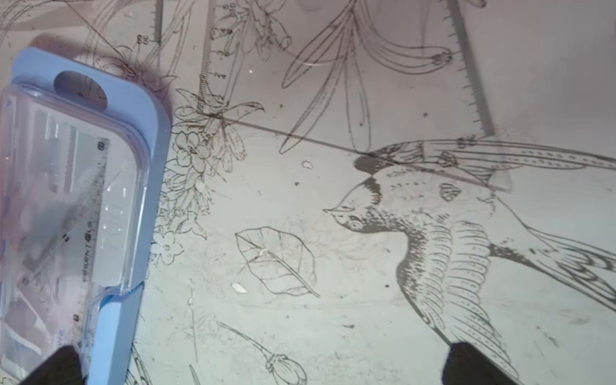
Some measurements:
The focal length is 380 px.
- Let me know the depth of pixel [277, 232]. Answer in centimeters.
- Roughly 19.3 cm from the viewpoint.
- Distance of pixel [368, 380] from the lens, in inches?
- Maybe 8.0 in.
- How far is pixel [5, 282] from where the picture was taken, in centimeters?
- The depth is 23.0 cm.
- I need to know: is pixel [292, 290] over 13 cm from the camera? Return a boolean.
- True
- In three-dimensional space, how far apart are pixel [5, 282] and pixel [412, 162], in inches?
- Just about 10.2 in.
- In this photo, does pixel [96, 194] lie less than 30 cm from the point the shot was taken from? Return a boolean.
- True
